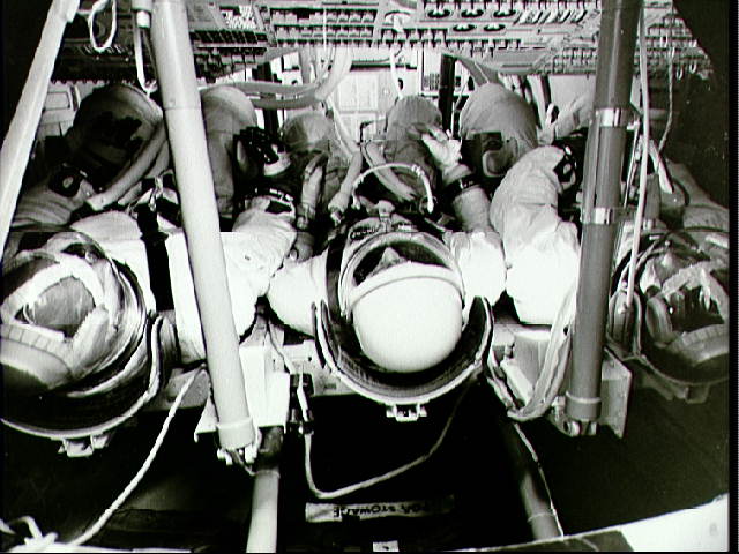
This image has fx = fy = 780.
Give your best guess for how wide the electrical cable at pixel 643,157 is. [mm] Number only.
14

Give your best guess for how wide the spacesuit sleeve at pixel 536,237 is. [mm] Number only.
158

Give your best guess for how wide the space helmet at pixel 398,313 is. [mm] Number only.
303

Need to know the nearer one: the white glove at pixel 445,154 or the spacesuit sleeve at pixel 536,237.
spacesuit sleeve

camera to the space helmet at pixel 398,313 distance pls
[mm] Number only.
1457

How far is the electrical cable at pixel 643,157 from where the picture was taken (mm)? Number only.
1463

